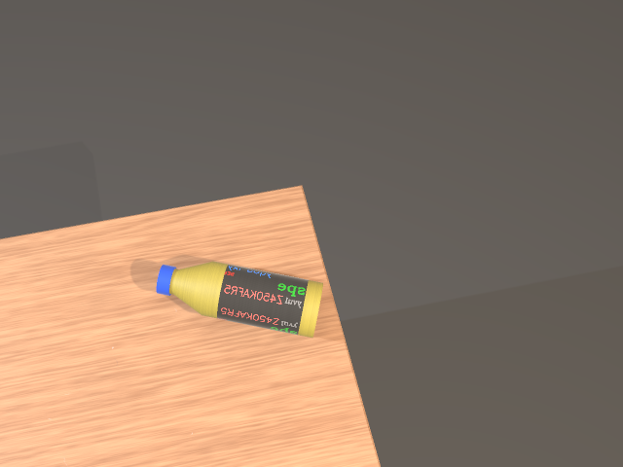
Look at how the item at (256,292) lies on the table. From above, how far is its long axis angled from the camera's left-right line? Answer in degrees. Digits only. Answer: 10
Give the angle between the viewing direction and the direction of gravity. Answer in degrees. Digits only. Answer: 27
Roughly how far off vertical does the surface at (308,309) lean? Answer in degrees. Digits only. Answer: 65
